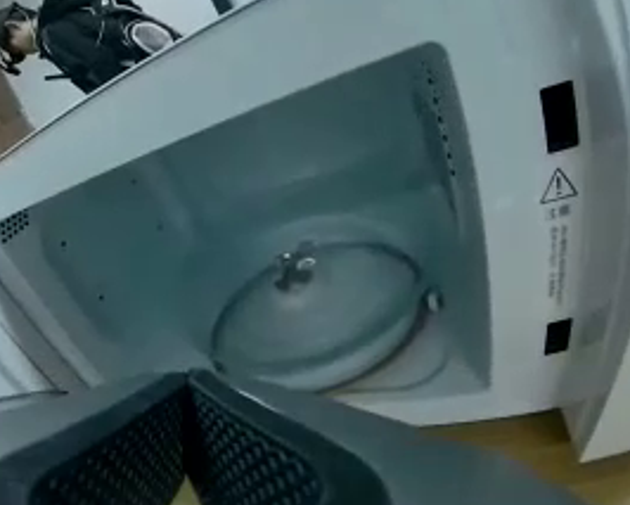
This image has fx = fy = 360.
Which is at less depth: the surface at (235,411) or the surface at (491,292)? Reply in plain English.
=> Of the two, the surface at (235,411) and the surface at (491,292), the one nearest the camera is the surface at (235,411).
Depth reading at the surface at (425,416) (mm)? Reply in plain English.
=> The range from the camera to the surface at (425,416) is 211 millimetres.
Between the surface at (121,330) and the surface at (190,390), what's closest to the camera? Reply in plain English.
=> Looking at the surface at (121,330) and the surface at (190,390), the camera sits closer to the surface at (190,390).
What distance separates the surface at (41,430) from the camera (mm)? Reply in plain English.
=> Looking through the camera, the surface at (41,430) is about 59 millimetres away.
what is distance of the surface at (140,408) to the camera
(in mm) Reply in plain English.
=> The depth of the surface at (140,408) is 80 millimetres.
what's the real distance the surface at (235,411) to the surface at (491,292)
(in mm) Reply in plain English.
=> The surface at (491,292) lies at a distance from the surface at (235,411) of about 115 millimetres.
